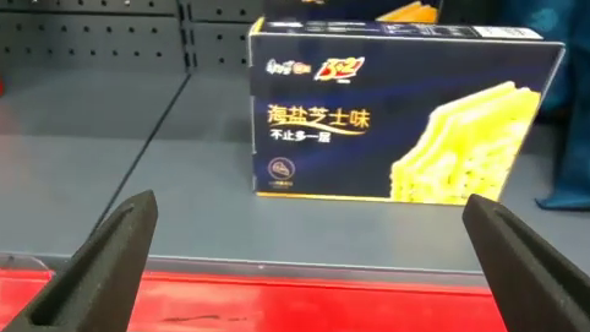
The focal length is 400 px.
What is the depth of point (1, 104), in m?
0.374
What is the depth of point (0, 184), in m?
0.282
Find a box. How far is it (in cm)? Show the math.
Location: (397, 103)
Edges: (252, 106), (532, 118)
Apparent size = sqrt((532 - 252)^2 + (118 - 106)^2) = 280 px
True size: about 16.2 cm
Depth = focal length * true size / apparent size = 400 * 16.2 / 280 = 23.1 cm
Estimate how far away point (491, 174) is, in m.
0.253
